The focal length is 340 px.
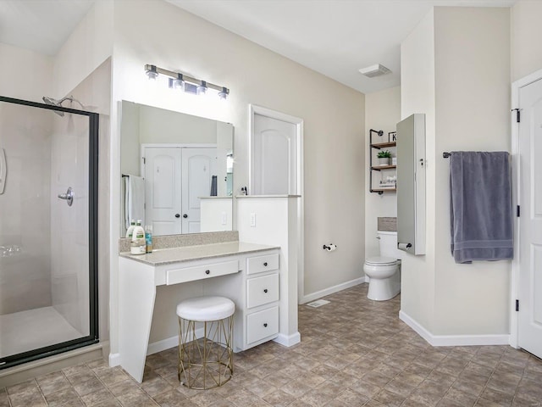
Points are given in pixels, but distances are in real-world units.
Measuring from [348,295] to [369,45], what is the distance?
285 centimetres

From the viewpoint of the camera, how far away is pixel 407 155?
3.08 meters

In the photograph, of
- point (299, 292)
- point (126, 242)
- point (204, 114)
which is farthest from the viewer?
point (299, 292)

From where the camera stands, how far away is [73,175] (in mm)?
2760

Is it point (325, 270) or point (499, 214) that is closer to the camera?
point (499, 214)

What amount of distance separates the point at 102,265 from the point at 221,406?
52.0 inches

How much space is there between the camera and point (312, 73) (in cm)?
409

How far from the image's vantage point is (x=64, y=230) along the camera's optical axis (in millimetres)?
2840

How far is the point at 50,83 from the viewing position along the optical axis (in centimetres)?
362

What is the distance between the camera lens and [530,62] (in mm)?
2619

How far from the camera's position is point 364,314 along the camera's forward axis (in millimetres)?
3547

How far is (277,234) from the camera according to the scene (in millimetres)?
2820

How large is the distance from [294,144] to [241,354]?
7.52ft

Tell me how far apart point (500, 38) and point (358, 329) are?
8.98 ft

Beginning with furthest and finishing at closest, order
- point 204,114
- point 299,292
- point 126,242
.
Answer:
point 299,292, point 204,114, point 126,242

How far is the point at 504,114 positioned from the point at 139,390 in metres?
3.36

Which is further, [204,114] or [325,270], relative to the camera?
[325,270]

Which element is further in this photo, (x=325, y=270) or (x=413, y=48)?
(x=325, y=270)

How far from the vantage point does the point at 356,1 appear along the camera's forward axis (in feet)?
9.00

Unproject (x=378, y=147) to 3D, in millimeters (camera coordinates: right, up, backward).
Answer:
(1491, 766, -4746)

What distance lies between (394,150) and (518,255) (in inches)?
88.2

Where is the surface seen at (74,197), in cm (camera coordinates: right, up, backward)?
(-157, 5, -274)

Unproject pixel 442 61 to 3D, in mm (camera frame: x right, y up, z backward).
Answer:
(1406, 1163, -2818)
